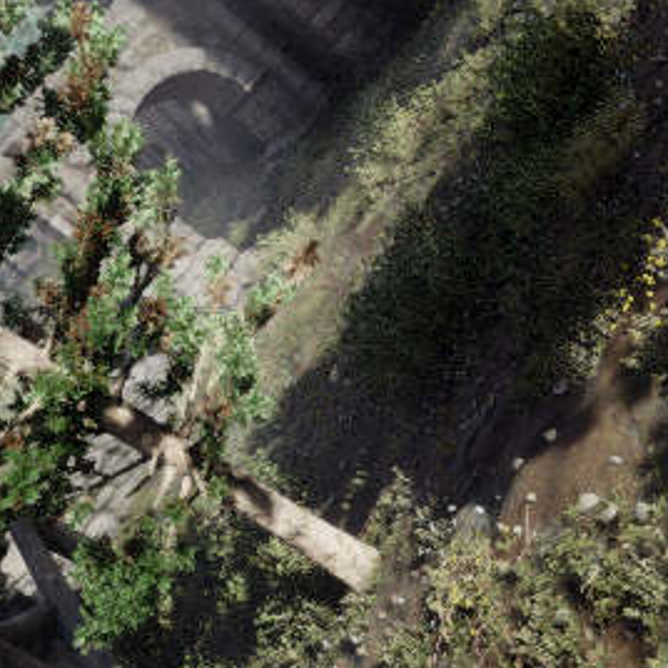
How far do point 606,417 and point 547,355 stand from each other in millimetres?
985

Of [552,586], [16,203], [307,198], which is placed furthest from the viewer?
[307,198]

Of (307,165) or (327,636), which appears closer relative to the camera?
(327,636)

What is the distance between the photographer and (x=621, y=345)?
5.41 meters

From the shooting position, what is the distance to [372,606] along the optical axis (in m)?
7.27

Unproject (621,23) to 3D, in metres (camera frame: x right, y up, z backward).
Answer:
(2.92, 3.20, -7.92)

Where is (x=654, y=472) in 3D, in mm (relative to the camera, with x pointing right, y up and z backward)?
(1741, -701, -4735)

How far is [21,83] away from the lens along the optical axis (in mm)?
6583

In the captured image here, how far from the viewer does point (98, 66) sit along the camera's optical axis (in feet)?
17.4

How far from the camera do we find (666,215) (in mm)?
5611

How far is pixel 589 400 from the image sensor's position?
5.55 metres

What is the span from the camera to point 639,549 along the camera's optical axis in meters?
4.65

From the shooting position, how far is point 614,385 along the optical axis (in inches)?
209

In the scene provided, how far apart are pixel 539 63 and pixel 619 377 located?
4.63m

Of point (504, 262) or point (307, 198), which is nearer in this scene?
point (504, 262)

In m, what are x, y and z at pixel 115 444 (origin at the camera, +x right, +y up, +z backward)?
(-4.64, -2.18, -17.13)

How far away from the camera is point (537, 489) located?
5.68 m

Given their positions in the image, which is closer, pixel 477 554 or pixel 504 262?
pixel 477 554

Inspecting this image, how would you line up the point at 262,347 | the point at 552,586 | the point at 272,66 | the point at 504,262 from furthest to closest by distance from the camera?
the point at 272,66, the point at 262,347, the point at 504,262, the point at 552,586

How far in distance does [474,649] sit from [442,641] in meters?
0.56

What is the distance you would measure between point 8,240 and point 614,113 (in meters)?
5.26

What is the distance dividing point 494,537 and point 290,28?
51.0ft

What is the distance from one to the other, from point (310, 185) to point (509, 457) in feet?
37.8
